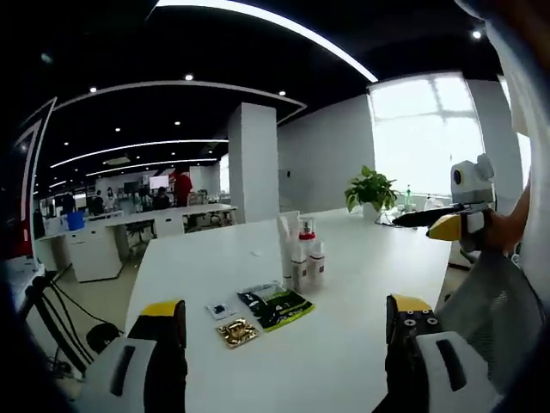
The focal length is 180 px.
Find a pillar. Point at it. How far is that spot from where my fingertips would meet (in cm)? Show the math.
Where the fingertips would meet: pixel (280, 288), depth ≈ 12.4 cm
Pillar: pixel (252, 159), depth ≈ 284.5 cm
Ahead = object depth - fingertip depth = 284.5 - 12.4 = 272.1 cm
Right of the fingertips ≈ -51.2 cm
Down from the fingertips ≈ -100.6 cm
Distance = sqrt(ahead^2 + right^2 + down^2) = sqrt(272.1^2 + (-51.2)^2 + (-100.6)^2) = 294.6 cm
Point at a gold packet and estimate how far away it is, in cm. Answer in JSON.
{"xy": [238, 331], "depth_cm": 27.2}
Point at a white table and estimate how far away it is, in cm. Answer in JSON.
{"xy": [361, 344], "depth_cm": 22.1}
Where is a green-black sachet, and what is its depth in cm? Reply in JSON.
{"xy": [275, 305], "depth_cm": 34.7}
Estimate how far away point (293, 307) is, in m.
0.340
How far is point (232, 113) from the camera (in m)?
2.861
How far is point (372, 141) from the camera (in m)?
2.337
